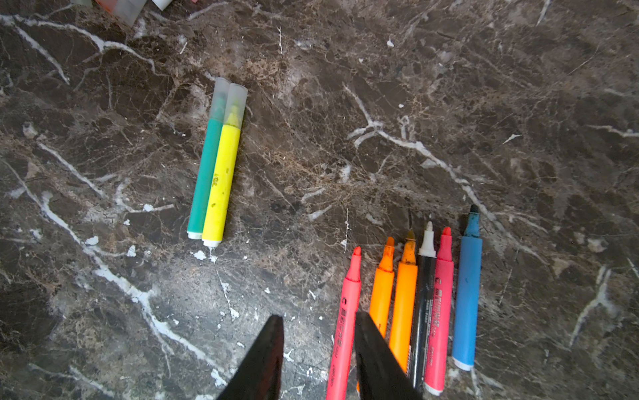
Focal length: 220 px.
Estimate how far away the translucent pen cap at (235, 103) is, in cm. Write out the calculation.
Actual size ≈ 3.5 cm
Endpoints: (232, 125), (239, 85)
Size in the image = sqrt((239 - 232)^2 + (125 - 85)^2) = 41 px
Distance = focal length * actual size / size in the image = 220 * 3.5 / 41 = 18.8 cm
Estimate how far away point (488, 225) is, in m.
0.20
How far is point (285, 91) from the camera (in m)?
0.21
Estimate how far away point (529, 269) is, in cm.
19.3
